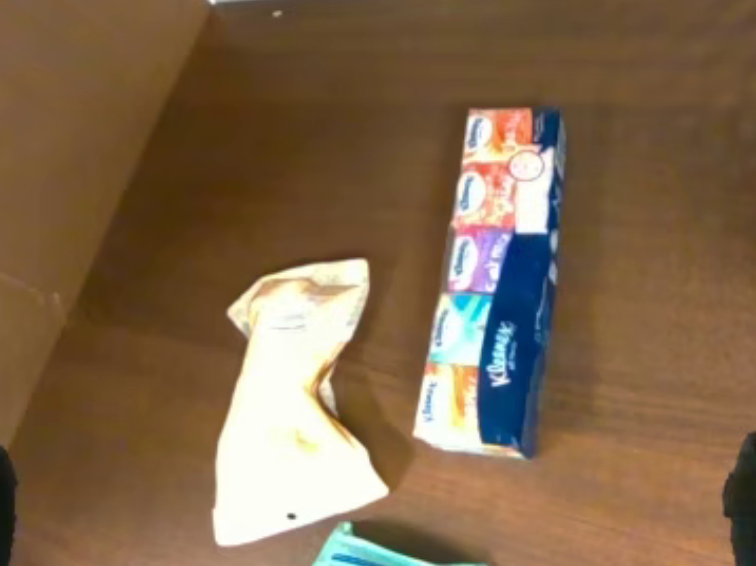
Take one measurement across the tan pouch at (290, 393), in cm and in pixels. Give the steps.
True size ≈ 21.3 cm
Edge pixels: (279, 273), (302, 525)
Size in the image = √((302 − 279)² + (525 − 273)²) = 253 px
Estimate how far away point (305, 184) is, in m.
0.67
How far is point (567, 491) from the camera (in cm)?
46.6
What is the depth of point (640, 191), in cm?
53.9
